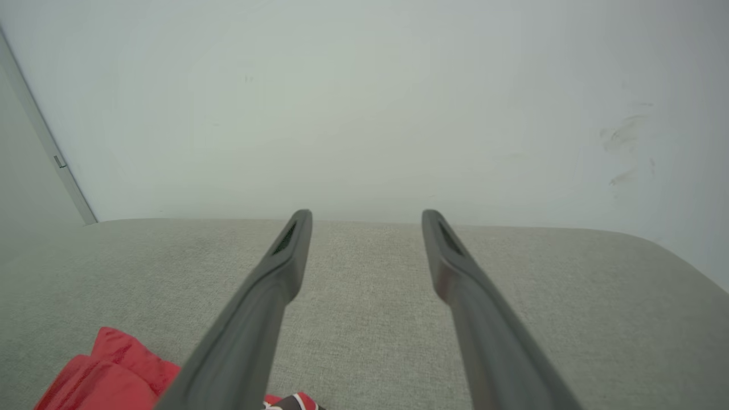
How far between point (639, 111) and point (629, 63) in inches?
3.66

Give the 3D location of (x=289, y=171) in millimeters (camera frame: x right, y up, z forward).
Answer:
(-176, 74, 668)

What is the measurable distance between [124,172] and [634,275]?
3.606 feet

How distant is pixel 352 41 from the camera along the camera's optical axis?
52.6 cm

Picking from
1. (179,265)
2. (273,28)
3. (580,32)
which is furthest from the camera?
(273,28)

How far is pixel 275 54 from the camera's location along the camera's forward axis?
559 mm

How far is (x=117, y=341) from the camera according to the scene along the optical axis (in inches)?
9.14

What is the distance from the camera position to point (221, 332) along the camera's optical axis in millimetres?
62

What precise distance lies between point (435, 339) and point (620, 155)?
56.1 centimetres

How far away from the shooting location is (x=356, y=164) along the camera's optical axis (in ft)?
2.07

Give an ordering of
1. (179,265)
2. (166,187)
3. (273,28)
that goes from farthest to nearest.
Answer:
(166,187) > (273,28) > (179,265)

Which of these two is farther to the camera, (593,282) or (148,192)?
(148,192)

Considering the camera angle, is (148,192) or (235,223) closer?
(235,223)

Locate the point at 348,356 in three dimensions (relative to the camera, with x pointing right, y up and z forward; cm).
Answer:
(-1.3, -13.7, 24.6)

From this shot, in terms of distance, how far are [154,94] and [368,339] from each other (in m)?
0.73

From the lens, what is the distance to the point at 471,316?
2.73 inches

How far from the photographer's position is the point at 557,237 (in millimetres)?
409

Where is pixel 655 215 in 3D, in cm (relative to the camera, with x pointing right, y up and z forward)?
(62.3, -2.9, 56.7)

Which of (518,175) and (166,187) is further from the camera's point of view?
(166,187)

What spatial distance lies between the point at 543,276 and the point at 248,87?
629 mm

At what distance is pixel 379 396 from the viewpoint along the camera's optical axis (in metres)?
0.21

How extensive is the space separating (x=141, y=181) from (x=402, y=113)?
736 mm

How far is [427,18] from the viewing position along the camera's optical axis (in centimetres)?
49.0
